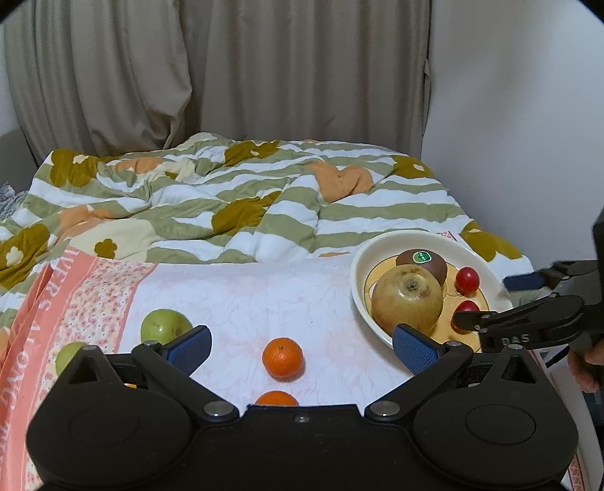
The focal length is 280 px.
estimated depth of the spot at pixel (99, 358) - 3in
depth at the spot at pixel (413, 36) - 36in
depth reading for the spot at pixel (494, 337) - 7in
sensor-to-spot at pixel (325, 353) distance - 10in
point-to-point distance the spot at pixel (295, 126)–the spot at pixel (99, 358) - 55in
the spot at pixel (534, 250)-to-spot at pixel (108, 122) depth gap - 13in
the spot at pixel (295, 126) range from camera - 50in
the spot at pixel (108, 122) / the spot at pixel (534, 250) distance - 69in
